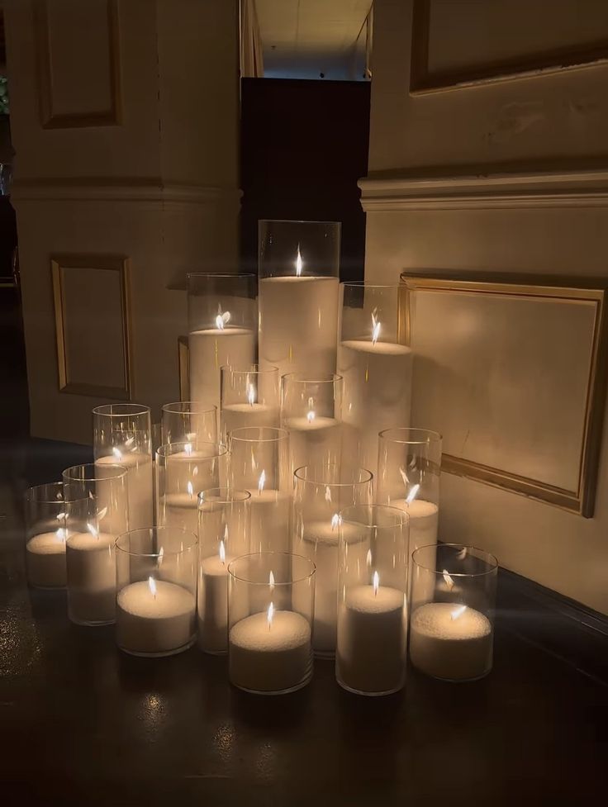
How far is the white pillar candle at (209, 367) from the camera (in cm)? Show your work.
Edges: (217, 328), (217, 407)
Real size ~ 14.6 cm
Size in the image = 407 - 328 = 79 px
Focal length ~ 760 px
Depth = focal length * real size / size in the image = 760 * 14.6 / 79 = 140.5 cm
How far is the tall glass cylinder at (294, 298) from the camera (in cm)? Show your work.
Edges: (301, 221), (301, 375)
Real size ~ 27.5 cm
Size in the image = 375 - 221 = 154 px
Depth = focal length * real size / size in the image = 760 * 27.5 / 154 = 135.7 cm
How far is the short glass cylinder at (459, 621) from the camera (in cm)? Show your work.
Edges: (455, 544), (450, 682)
Real size ~ 18.5 cm
Size in the image = sqrt((455 - 450)**2 + (682 - 544)**2) = 138 px
Depth = focal length * real size / size in the image = 760 * 18.5 / 138 = 101.9 cm
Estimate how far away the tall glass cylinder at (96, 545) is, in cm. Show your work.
Edges: (95, 464), (100, 626)
Real size ~ 24.4 cm
Size in the image = sqrt((100 - 95)**2 + (626 - 464)**2) = 162 px
Depth = focal length * real size / size in the image = 760 * 24.4 / 162 = 114.5 cm
